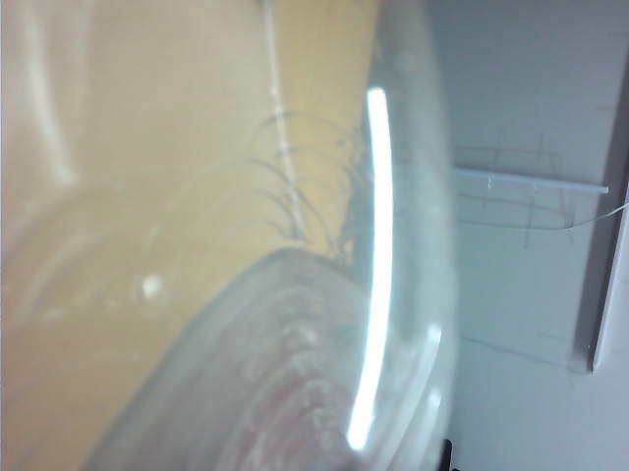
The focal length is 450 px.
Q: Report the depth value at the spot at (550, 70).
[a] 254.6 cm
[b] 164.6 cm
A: b
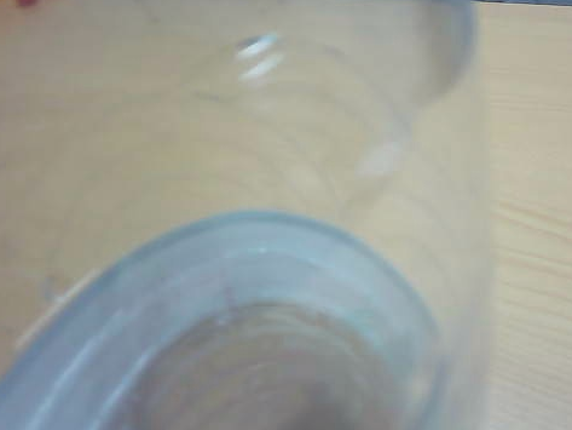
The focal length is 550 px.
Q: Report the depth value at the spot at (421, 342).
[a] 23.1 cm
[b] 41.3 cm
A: a
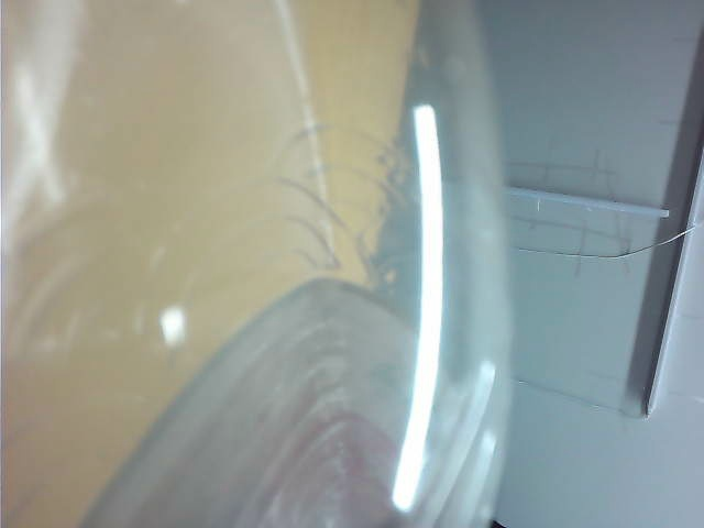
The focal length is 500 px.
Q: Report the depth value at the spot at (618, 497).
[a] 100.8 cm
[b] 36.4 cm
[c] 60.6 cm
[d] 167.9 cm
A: d
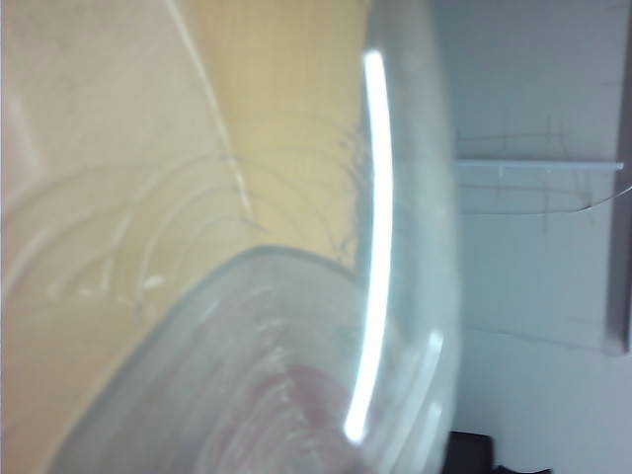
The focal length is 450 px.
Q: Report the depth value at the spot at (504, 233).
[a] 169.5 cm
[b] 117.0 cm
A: a
